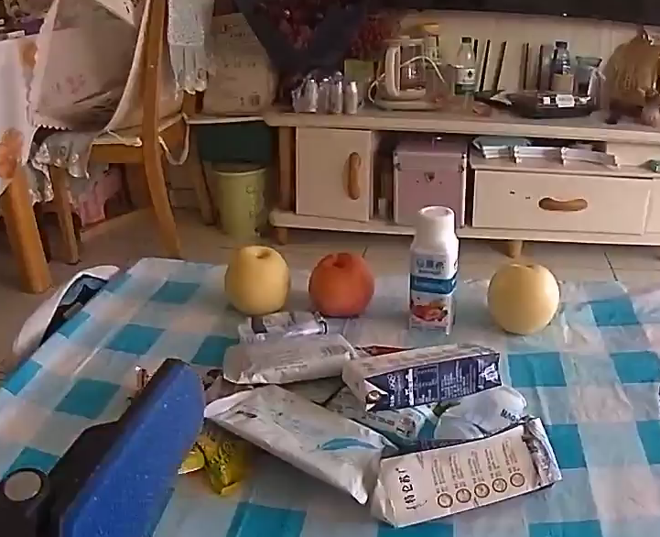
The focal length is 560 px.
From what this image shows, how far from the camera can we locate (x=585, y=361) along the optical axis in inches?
21.21

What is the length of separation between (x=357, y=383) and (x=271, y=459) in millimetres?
100

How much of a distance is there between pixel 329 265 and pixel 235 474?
28.0 cm

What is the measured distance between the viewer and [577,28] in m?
1.614

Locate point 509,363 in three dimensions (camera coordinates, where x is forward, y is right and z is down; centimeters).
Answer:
(55.5, 18.1, 10.0)

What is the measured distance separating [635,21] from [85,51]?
1763 mm

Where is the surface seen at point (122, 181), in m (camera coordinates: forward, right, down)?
(2.215, -0.873, -0.333)

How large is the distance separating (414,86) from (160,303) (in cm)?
122.1

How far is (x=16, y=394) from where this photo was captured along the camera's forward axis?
526 mm

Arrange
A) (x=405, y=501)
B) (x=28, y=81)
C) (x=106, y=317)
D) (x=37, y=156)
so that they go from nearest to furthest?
(x=405, y=501)
(x=106, y=317)
(x=28, y=81)
(x=37, y=156)

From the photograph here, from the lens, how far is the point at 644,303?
621 millimetres

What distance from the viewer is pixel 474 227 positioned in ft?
5.466

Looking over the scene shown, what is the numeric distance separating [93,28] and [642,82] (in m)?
1.737

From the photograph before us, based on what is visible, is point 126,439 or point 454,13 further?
point 454,13

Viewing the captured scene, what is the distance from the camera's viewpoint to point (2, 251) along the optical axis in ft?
6.239

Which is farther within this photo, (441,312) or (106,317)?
(106,317)

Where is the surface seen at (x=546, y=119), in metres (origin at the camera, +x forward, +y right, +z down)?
(1.546, 0.639, -0.440)

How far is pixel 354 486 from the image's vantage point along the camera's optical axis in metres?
0.384

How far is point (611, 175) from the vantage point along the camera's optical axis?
149.7cm

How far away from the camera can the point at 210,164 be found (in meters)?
1.905

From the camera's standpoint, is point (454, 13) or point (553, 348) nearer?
point (553, 348)

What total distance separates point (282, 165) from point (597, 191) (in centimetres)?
98.5

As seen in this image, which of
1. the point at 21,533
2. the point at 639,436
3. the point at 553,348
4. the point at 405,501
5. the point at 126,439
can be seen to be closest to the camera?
the point at 21,533
